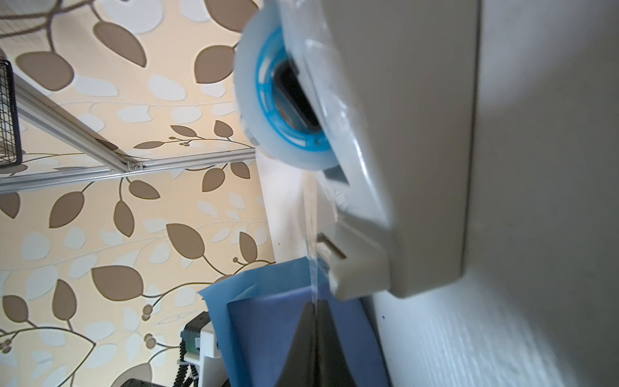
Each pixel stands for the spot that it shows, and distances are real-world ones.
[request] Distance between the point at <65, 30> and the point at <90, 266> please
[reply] 0.663 m.
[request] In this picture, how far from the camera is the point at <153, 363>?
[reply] 0.677 m.
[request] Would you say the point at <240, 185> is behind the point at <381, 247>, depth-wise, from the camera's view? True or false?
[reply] True.
